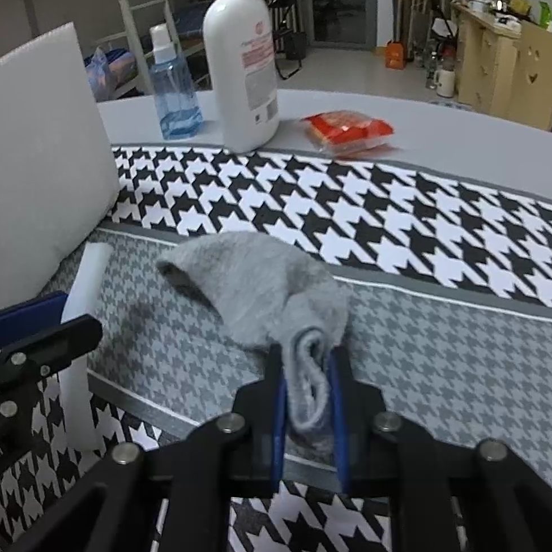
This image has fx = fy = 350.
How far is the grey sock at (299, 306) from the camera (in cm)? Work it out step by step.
Actual span ≈ 5.5 cm
Edge pixels: (248, 350), (334, 278)
Apparent span = √((334 − 248)² + (350 − 278)²) = 112 px
Depth = focal length × actual span / apparent span = 350 × 5.5 / 112 = 17.2 cm
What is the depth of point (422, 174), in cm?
26.7
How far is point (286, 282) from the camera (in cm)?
16.0
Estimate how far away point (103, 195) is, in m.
0.243
